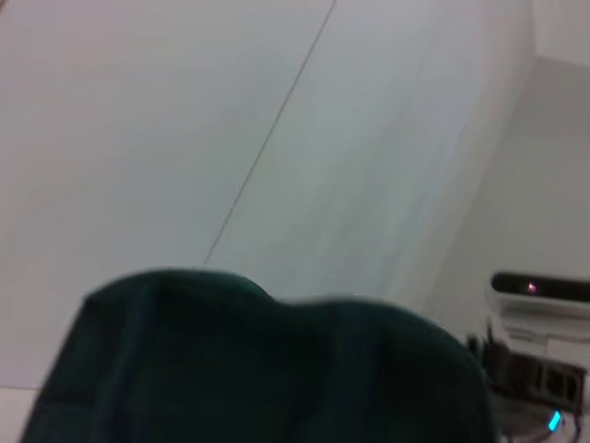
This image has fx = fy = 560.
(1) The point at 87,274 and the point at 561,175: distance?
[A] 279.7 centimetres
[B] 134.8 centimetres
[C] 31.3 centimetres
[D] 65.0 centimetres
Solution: [B] 134.8 centimetres
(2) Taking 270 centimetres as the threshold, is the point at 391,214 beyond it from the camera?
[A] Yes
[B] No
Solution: [B] No
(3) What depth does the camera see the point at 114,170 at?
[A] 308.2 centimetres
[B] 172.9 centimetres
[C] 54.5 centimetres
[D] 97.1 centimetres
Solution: [C] 54.5 centimetres
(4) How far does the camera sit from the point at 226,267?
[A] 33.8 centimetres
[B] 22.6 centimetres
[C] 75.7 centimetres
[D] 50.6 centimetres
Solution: [C] 75.7 centimetres
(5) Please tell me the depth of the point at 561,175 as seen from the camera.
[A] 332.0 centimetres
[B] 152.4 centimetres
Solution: [B] 152.4 centimetres
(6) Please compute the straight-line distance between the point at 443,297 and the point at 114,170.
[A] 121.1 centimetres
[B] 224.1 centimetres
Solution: [A] 121.1 centimetres
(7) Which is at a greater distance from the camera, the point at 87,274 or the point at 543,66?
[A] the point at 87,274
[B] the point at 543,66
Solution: [B] the point at 543,66
